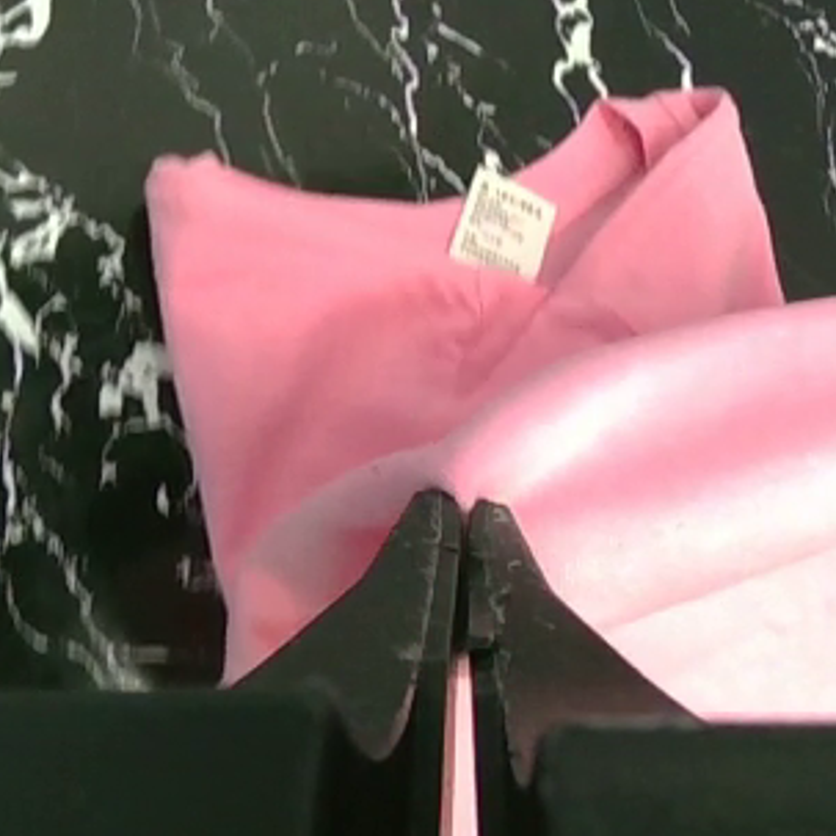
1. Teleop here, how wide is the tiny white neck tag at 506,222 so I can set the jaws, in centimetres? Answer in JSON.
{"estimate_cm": 2.9}
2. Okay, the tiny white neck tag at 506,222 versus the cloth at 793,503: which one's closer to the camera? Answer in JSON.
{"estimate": "cloth"}
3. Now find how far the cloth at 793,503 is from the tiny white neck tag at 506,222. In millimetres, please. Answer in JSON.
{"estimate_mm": 182}
